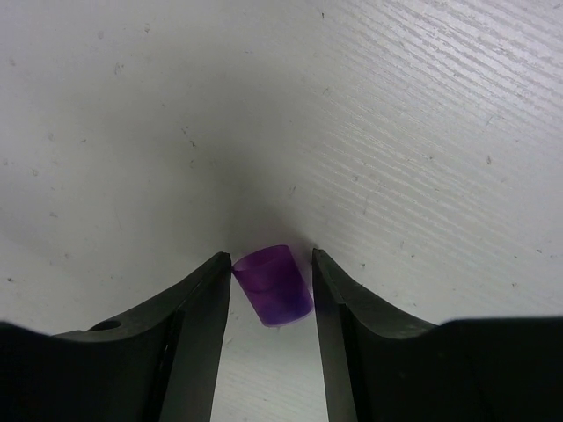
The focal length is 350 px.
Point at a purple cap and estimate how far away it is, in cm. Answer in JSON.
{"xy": [268, 276], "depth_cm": 14.2}
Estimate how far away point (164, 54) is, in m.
0.13
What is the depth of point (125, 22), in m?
0.13
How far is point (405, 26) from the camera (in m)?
0.12
